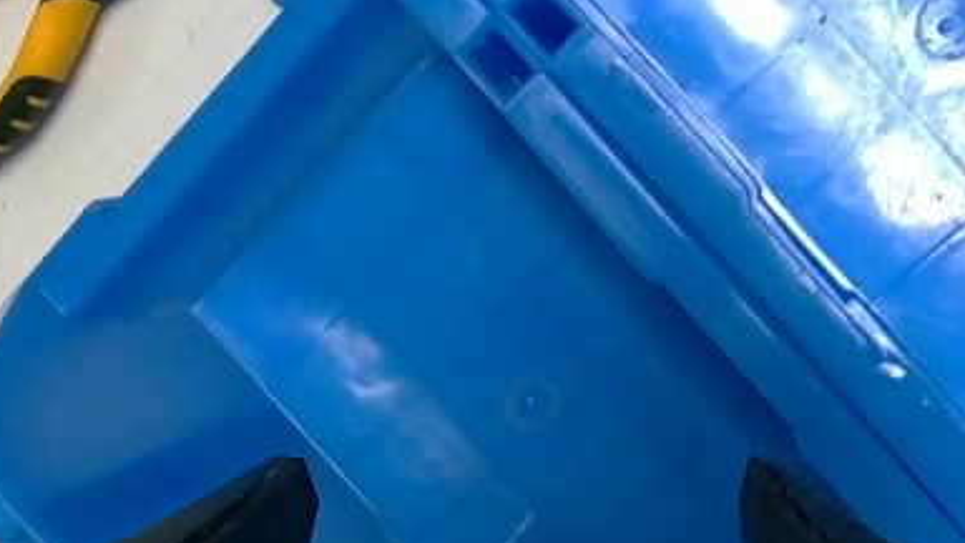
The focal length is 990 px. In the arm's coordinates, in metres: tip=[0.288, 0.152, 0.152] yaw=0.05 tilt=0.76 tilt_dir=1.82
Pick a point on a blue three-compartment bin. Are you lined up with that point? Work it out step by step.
Blue three-compartment bin: pixel (139, 255)
Where the gripper would land if it went straight down: (635, 362)
Gap right in the image ~ -0.126 m
Gap up in the image ~ 0.030 m
Image right, in the arm's axes = (cos(yaw), sin(yaw)) = (cos(0.05), sin(0.05)) = (0.999, 0.050)
Image up, in the arm's axes = (-sin(yaw), cos(yaw)) = (-0.050, 0.999)
Move = gap right * image right + gap up * image up = -0.126 * (0.999, 0.050) + 0.030 * (-0.050, 0.999) = (-0.127, 0.024) m
Target = tip + move = (0.288, 0.152) + (-0.127, 0.024) = (0.161, 0.176) m
Length of the move = sqrt((-0.127)**2 + 0.024**2) = 0.129 m
Lined up (within 0.02 m)? 0.129 >= 0.02, so no
